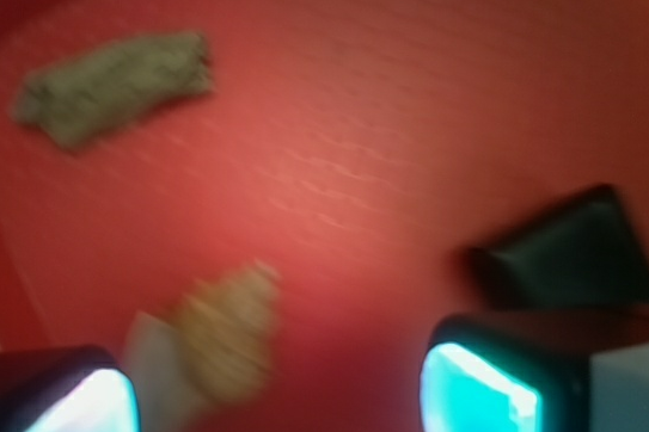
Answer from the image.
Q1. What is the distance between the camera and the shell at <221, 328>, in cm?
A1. Around 9.8 cm

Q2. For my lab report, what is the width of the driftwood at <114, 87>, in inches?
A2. Around 0.9 in

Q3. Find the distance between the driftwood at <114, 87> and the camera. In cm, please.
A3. Around 11.9 cm

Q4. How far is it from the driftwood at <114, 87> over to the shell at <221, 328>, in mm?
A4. Around 81 mm

